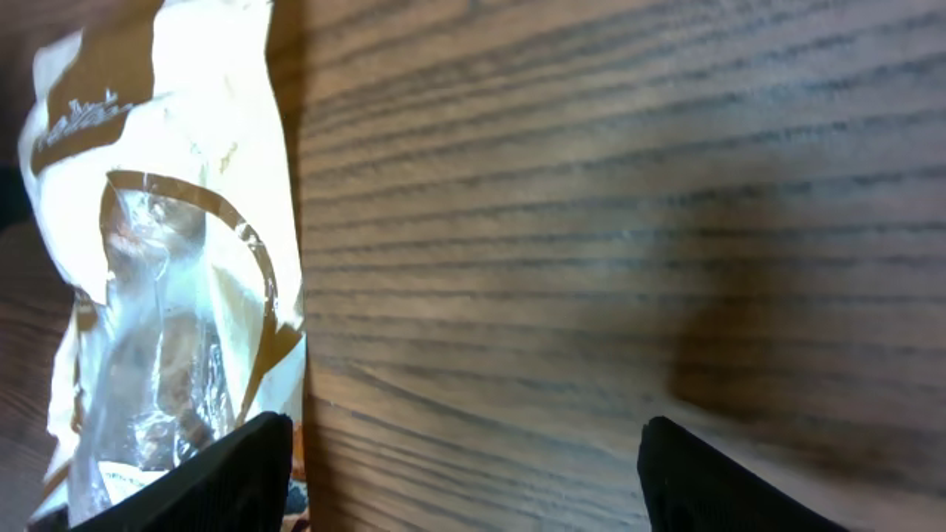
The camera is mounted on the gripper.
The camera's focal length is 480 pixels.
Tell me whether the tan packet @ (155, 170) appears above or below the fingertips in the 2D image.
Above
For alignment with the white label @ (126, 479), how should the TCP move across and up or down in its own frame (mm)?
Left by 128 mm / down by 76 mm
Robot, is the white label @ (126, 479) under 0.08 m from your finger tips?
No
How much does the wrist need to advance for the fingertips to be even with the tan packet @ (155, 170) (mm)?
92 mm
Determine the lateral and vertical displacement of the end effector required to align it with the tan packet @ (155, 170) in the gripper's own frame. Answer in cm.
Left by 10.9 cm / up by 3.2 cm
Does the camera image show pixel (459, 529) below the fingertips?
Yes
